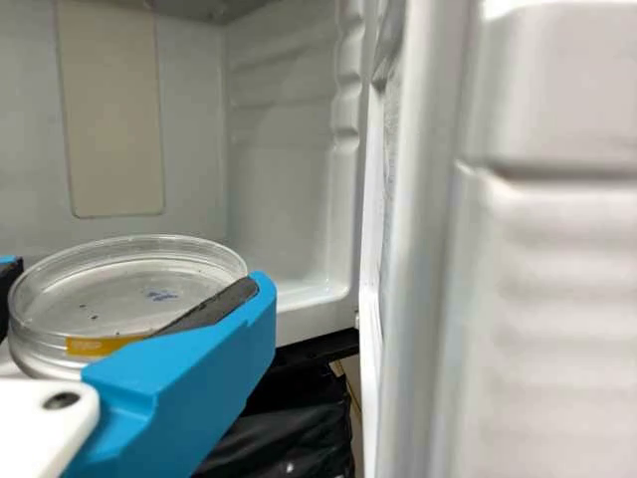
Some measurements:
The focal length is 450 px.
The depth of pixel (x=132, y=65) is 45.9 centimeters.
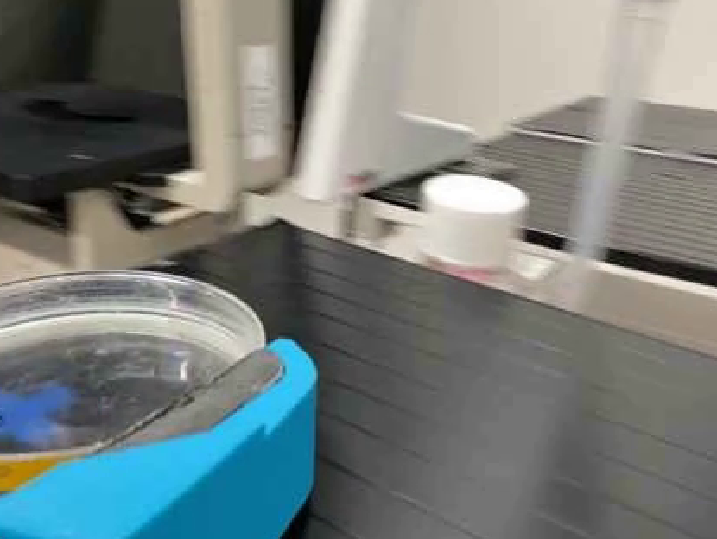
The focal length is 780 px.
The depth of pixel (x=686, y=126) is 63.8 centimeters.
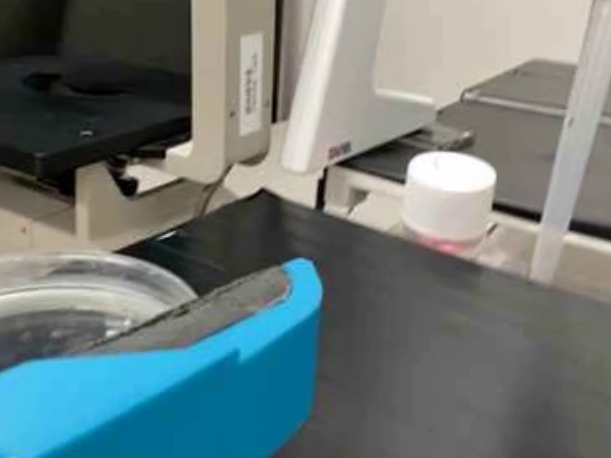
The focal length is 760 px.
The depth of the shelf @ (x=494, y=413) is 22.4 centimeters.
